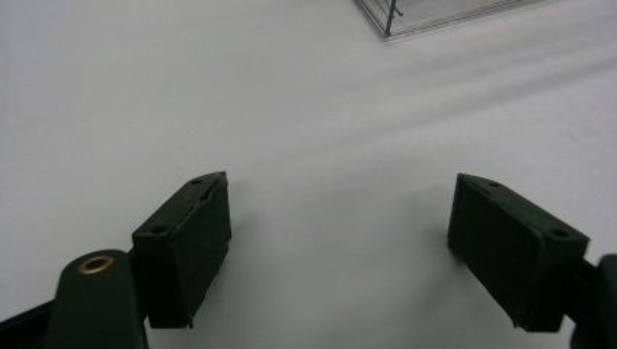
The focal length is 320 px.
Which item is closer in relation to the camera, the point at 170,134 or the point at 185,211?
the point at 185,211

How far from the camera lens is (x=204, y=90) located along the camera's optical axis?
0.141 meters

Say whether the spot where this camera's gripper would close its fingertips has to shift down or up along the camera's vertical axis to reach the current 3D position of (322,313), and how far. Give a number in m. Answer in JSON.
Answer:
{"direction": "down", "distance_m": 0.035}

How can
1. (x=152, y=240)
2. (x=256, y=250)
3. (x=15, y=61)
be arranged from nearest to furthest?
(x=152, y=240) < (x=256, y=250) < (x=15, y=61)

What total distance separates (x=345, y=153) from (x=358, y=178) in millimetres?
12

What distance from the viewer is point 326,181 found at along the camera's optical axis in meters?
0.118

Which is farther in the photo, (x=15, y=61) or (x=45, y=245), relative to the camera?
(x=15, y=61)

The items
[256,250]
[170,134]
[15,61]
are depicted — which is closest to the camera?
[256,250]

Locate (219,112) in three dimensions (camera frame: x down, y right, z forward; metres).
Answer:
(-0.027, -0.038, 0.135)

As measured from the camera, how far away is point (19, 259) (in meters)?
0.105

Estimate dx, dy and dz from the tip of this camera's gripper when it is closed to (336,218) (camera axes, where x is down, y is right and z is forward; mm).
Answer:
(8, 0, -3)

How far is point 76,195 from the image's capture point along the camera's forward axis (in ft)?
0.384

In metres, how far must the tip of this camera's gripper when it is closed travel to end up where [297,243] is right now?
0.022

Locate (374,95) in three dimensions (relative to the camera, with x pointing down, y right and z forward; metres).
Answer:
(-0.035, 0.029, 0.138)

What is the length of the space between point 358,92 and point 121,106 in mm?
104

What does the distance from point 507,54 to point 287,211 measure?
0.424 feet

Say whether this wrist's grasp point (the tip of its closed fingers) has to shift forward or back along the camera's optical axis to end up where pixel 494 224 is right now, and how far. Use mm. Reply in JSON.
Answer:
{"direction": "back", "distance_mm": 40}

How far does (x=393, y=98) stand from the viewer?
0.450 feet

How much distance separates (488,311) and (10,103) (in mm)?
205

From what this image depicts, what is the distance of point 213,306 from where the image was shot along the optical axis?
0.319ft

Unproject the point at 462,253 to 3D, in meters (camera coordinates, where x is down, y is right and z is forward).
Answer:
(0.023, 0.044, 0.090)

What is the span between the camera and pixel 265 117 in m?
0.133

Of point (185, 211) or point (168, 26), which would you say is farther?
point (168, 26)

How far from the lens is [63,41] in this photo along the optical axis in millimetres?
159

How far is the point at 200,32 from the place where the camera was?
6.33 inches

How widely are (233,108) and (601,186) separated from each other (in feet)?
0.475
